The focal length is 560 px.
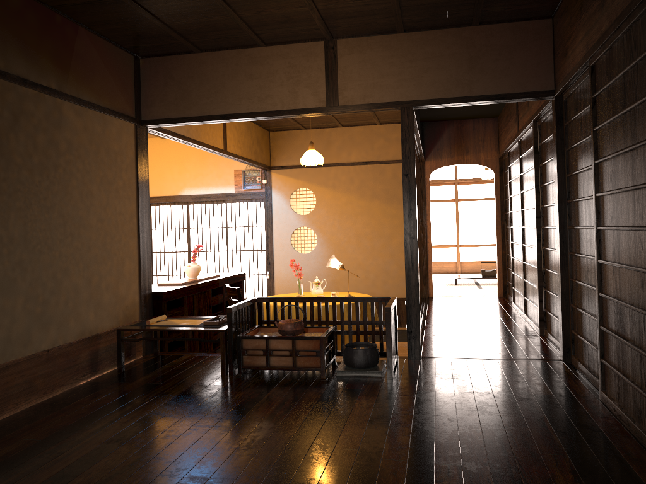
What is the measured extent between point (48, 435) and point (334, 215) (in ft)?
19.4

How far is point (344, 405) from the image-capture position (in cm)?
331

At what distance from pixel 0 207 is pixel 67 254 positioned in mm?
671

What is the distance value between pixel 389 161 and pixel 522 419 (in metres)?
5.70

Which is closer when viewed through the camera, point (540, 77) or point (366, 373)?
point (366, 373)

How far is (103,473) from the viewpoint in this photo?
8.07 feet

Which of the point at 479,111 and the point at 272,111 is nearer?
the point at 272,111

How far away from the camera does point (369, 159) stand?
8.40m

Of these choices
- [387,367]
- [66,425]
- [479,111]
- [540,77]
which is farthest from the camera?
[479,111]

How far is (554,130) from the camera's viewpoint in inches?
168

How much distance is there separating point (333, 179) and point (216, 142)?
242 cm

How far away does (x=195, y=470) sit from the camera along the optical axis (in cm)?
247

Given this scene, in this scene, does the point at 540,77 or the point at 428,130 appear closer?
the point at 540,77

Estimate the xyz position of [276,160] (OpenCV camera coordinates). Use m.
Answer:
(-0.72, -1.02, 8.69)

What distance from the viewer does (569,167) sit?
4112mm

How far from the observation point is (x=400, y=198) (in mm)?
8309

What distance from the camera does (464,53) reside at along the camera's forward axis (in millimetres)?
4350

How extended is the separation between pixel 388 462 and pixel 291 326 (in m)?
1.68

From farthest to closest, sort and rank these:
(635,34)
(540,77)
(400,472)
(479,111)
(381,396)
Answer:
1. (479,111)
2. (540,77)
3. (381,396)
4. (635,34)
5. (400,472)

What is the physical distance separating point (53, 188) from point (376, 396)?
2535 millimetres

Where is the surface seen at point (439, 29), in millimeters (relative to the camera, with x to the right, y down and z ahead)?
(912, -1542, 4382)

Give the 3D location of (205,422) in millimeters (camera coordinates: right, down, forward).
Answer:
(-646, 1087, 3087)

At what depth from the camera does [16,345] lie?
340cm
